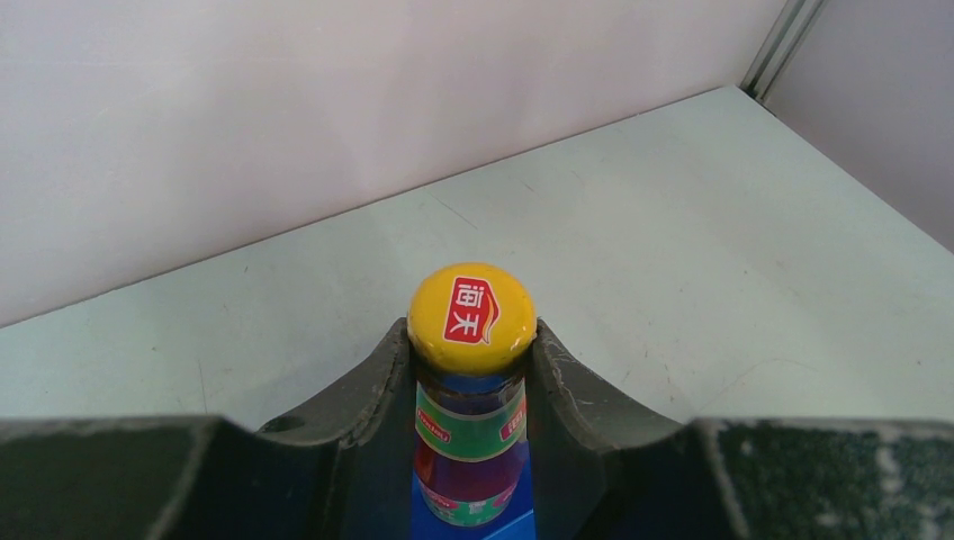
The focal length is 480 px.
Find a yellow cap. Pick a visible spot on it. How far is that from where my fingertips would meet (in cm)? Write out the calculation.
Where the fingertips would meet: at (474, 329), depth ≈ 14.9 cm
Yellow cap: at (471, 317), depth ≈ 11.9 cm
Ahead = object depth − fingertip depth = 11.9 − 14.9 = -3.0 cm
Right of the fingertips ≈ 0.0 cm
Down from the fingertips ≈ -0.6 cm
Total distance = √(ahead² + right² + down²) = √((-3.0)² + 0.0² + (-0.6)²) = 3.1 cm
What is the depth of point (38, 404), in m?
0.349
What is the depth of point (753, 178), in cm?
52.3
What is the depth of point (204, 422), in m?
0.036
